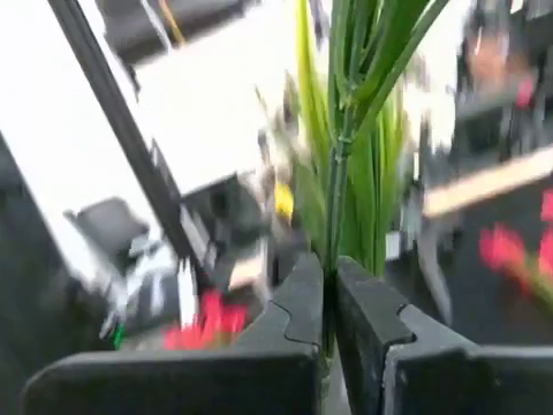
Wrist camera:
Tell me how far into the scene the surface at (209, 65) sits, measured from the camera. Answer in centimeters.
approximately 309.4 cm
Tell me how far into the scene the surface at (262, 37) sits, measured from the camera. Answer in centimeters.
approximately 302.2 cm
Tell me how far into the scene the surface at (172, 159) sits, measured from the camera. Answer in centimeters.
approximately 328.5 cm
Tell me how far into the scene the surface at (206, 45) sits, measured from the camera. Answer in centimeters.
approximately 306.6 cm
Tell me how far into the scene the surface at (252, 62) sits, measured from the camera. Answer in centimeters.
approximately 307.0 cm
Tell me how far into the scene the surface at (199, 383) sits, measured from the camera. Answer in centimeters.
approximately 3.5 cm
